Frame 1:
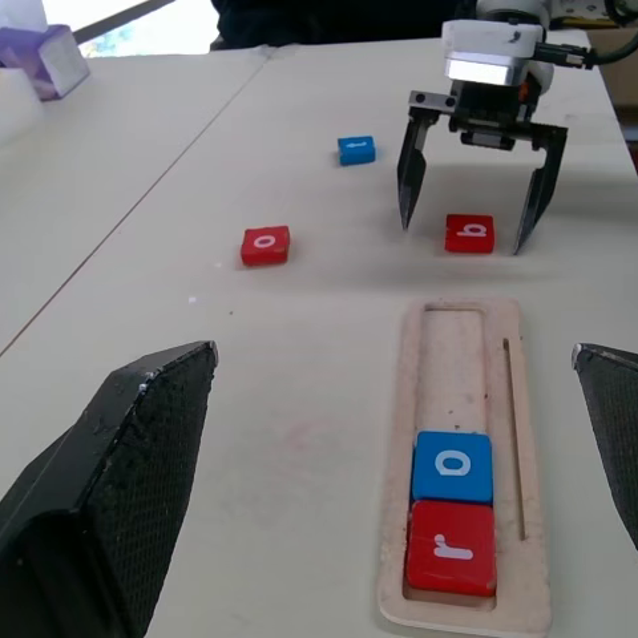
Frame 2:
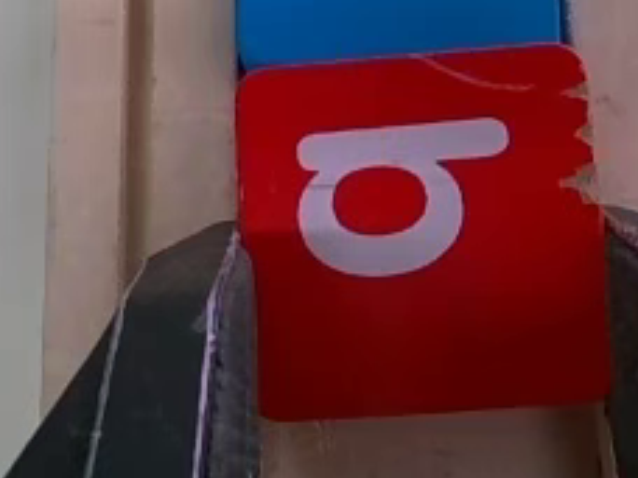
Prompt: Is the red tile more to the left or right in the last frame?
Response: right

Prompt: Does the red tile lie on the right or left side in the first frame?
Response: right

